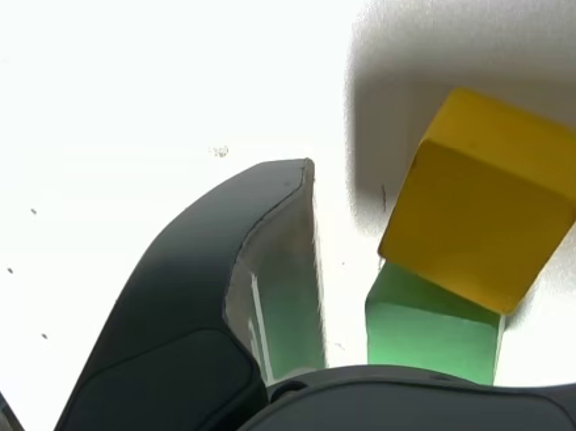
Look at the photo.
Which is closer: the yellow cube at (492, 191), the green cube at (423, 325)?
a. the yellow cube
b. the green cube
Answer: a
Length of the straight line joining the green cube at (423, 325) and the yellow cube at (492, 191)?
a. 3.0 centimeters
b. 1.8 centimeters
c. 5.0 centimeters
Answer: c
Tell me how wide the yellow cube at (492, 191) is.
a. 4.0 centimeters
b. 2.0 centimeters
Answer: a
